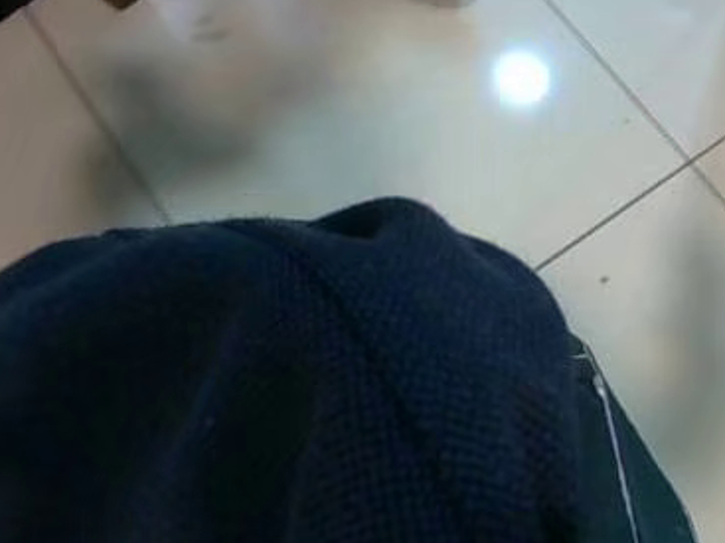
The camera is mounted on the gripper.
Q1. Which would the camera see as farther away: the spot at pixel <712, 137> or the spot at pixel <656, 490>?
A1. spot at pixel <712, 137>

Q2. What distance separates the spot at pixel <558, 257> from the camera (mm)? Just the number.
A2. 907

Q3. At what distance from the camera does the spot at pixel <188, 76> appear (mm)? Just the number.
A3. 910

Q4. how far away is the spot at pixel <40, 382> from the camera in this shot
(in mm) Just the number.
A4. 119

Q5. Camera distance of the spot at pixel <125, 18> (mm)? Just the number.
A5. 925

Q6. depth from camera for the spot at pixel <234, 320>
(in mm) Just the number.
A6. 87

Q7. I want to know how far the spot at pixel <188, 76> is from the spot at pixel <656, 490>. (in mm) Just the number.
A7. 898

